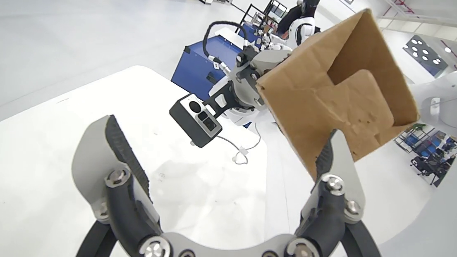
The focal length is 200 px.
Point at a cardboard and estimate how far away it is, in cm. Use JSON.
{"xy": [343, 80], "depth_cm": 12.0}
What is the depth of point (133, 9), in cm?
326.5
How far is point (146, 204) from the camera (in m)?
0.08
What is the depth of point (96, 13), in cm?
246.6
